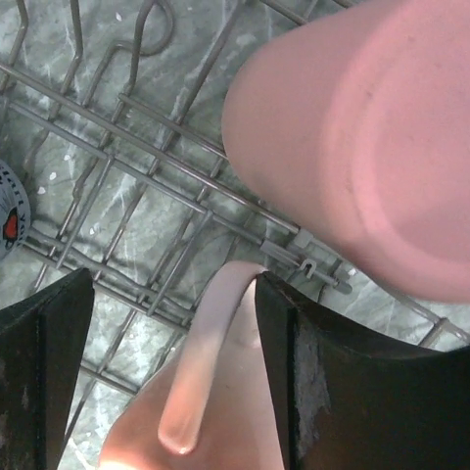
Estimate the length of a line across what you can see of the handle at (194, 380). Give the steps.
Actual span ~ 7.1 cm
Opposite edges: (168, 448), (242, 262)
Span in the image = sqrt((242 - 168)**2 + (448 - 262)**2) = 200 px
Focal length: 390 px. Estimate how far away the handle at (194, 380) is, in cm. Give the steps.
Distance from the camera = focal length * actual span / span in the image = 390 * 7.1 / 200 = 13.8 cm
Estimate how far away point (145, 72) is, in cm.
19.2
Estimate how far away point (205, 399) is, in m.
0.130
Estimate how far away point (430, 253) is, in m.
0.071
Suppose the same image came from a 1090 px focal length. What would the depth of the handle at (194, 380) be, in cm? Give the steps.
Distance from the camera = focal length * actual span / span in the image = 1090 * 7.1 / 200 = 38.7 cm
